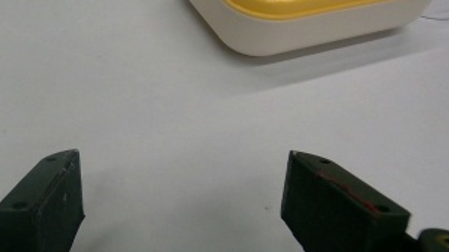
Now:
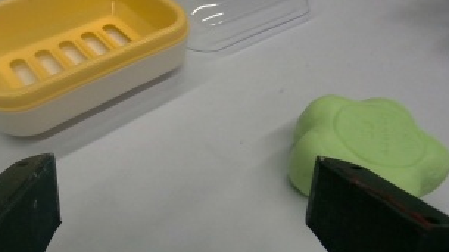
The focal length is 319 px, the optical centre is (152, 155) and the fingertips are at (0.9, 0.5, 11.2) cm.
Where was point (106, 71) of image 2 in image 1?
[360, 2]
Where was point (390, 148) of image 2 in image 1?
out of view
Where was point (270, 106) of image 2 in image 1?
out of view
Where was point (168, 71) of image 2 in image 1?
[396, 27]
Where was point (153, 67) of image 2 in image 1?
[396, 13]
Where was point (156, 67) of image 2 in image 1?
[395, 15]
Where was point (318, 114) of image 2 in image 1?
out of view
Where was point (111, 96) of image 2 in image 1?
[343, 35]
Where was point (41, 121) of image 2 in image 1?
[279, 40]
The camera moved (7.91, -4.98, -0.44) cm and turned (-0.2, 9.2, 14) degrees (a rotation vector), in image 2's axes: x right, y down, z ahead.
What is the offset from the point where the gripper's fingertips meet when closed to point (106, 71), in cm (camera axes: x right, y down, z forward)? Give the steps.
In image 1: (360, 2)
Lens distortion: small
Corrected for the turn = (360, 2) rotated by (0.2, -9.2, -14) degrees = (256, -24)
Parallax in x = 256 - 106 = 150 px
Pixels from centre = 256 - 152 = 104 px
Depth = (focal length · move right - pixels from centre · move ahead) / parallax = (319 · 7.91 - 104 · (-0.44)) / 150 = (2523.29 - (-45.76)) / 150 = 2569.05 / 150 = 17.1 cm
Right of the camera = (x - centre x) · depth / focal length = (106 - 152) · 17.1 / 319 = -2.5 cm
Down from the camera = (y - centre y) · depth / focal length = (71 - 155) · 17.1 / 319 = -4.5 cm
Offset = (right, down, depth) - fingertips = (-2.5, -4.5, 17.1) - (0.9, 0.5, 11.2) = (-3.4, -5.0, 5.9) cm
If I closed now, would that point be between the fingertips? no
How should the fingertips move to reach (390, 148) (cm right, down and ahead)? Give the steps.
In image 1: out of view, so can't triangulate
Estimated depth ≈ 13.5 cm
Right of the camera = (x - centre x) · depth / focal length = (390 - 152) · 13.5 / 319 = 10.1 cm
Down from the camera = (y - centre y) · depth / focal length = (148 - 155) · 13.5 / 319 = -0.3 cm
Offset = (right, down, depth) - fingertips = (10.1, -0.3, 13.5) - (0.9, 0.5, 11.2) = (9.2, -0.8, 2.3) cm
If I closed now, would that point be between the fingertips? no
